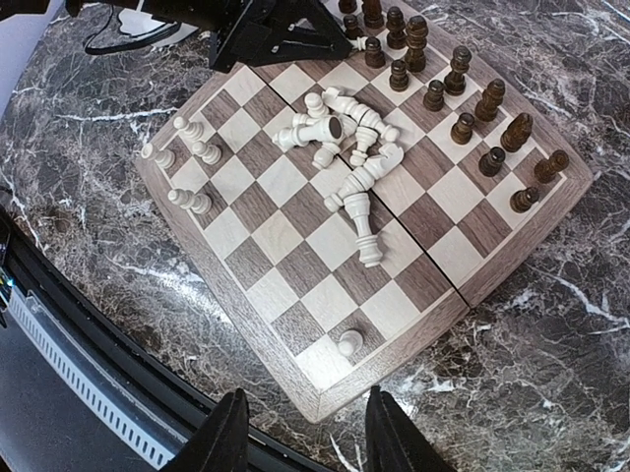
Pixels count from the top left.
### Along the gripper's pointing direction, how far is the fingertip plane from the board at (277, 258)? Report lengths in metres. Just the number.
0.153

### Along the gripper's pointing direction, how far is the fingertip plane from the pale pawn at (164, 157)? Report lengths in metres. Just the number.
0.212

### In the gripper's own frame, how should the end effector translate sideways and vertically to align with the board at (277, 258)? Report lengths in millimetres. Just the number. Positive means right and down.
(-22, 33)

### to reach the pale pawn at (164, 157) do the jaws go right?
no

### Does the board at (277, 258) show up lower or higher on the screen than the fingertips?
higher

